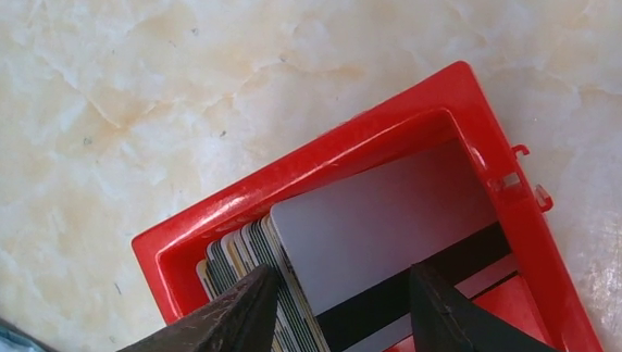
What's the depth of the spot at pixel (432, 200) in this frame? About 146 millimetres.
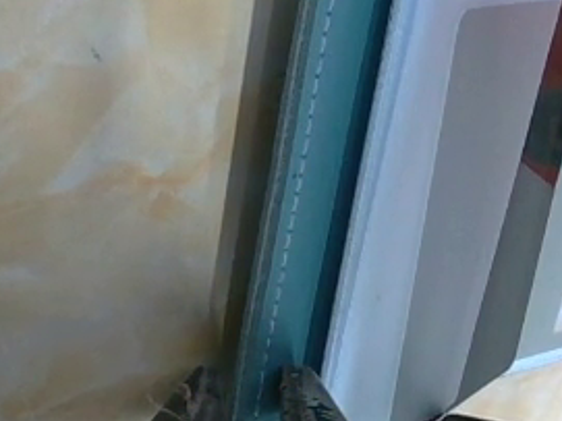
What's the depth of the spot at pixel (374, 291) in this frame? About 152 millimetres.
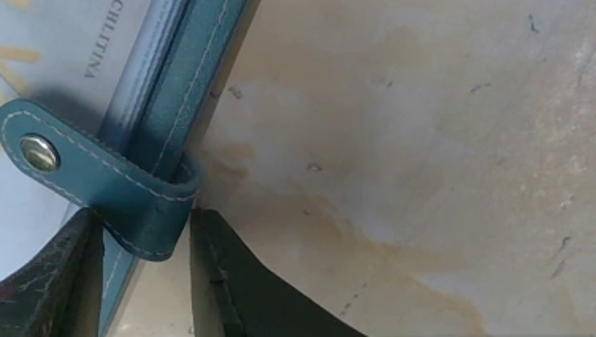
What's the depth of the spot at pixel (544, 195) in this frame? About 139 millimetres.
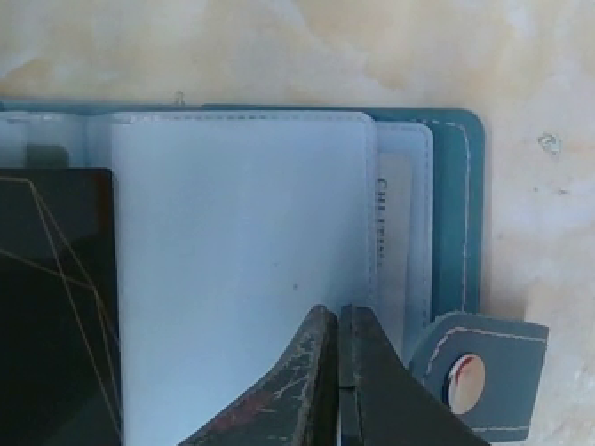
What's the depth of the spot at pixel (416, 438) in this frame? About 83 millimetres.
